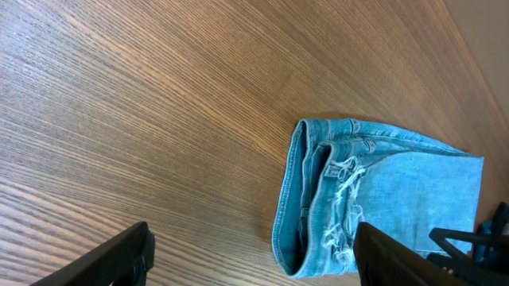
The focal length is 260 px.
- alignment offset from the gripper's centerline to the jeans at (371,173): Right: 6in, then down: 5in
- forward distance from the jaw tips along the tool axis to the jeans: 9in
